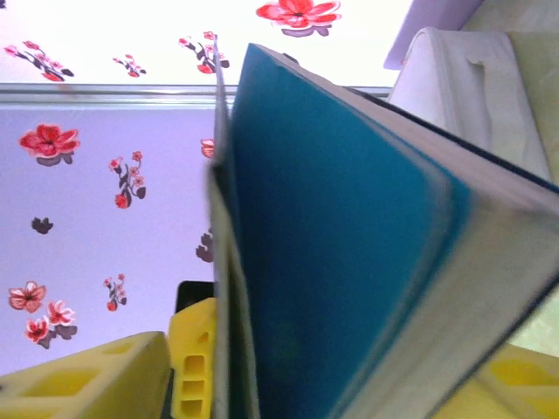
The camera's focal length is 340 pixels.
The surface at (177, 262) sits 63.9 cm from the camera.
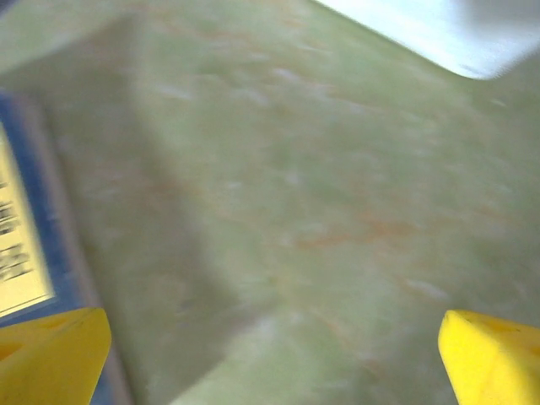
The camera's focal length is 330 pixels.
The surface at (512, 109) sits 22.9 cm from the camera.
